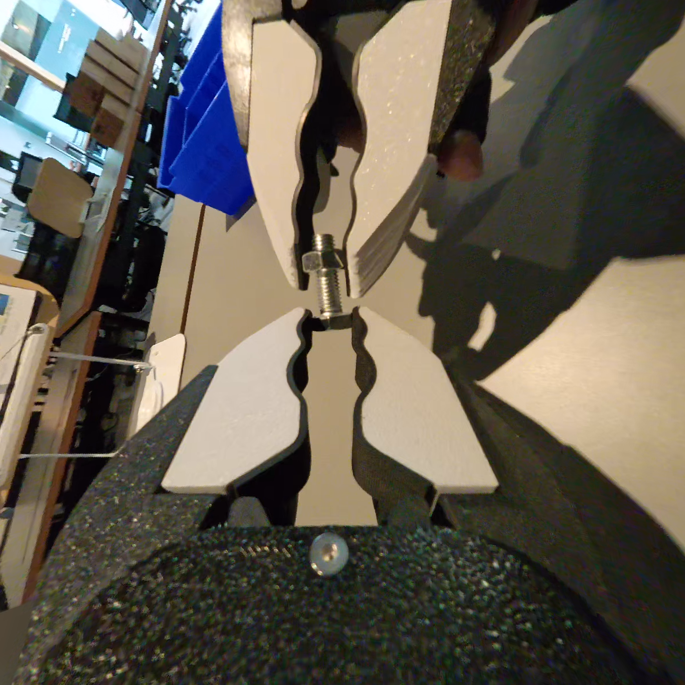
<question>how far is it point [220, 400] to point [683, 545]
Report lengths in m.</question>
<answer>0.182 m.</answer>
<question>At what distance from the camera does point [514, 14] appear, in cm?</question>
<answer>12.2 cm.</answer>
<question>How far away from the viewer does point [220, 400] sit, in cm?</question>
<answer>8.2 cm.</answer>
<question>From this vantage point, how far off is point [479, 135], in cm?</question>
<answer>12.0 cm.</answer>
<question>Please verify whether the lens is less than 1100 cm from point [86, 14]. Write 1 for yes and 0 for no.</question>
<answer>1</answer>
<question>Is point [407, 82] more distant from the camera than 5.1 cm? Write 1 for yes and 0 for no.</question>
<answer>1</answer>
